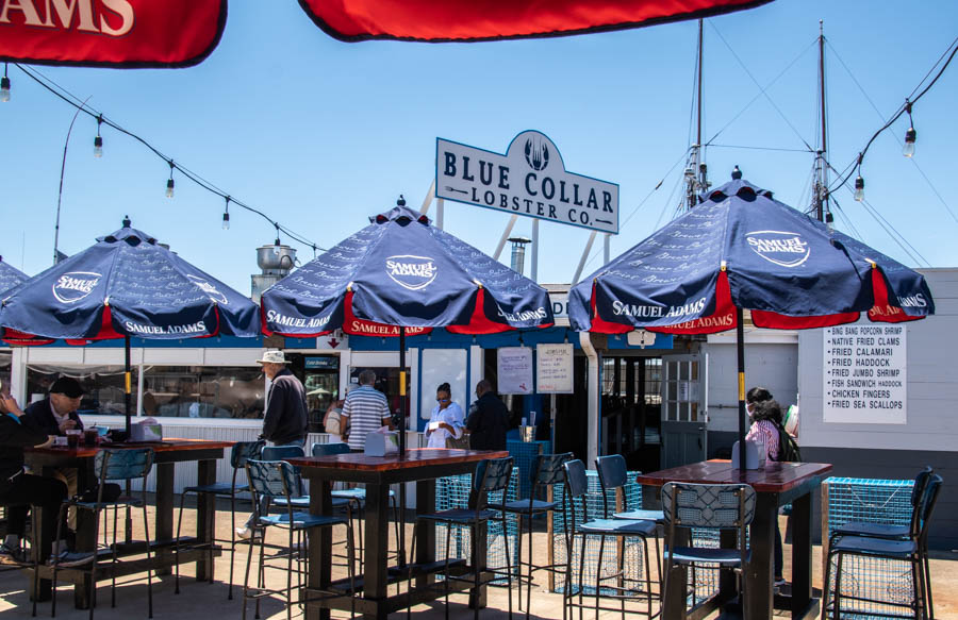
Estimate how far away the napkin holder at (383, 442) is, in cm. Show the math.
Edge pixels: (364, 445), (398, 445)
Physical size ≈ 25.3 cm
Size in the image = 398 - 364 = 34 px
Focal length ≈ 890 px
Depth = focal length · physical size / size in the image = 890 · 25.3 / 34 = 662.3 cm
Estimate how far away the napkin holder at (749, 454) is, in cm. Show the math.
Edge pixels: (747, 441), (748, 469)
Physical size ≈ 19.5 cm
Size in the image = √((748 - 747)² + (469 - 441)²) = 28 px
Depth = focal length · physical size / size in the image = 890 · 19.5 / 28 = 619.8 cm
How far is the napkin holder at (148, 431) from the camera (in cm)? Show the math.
Edge pixels: (131, 431), (162, 431)
Physical size ≈ 26.9 cm
Size in the image = 162 - 131 = 31 px
Depth = focal length · physical size / size in the image = 890 · 26.9 / 31 = 772.3 cm
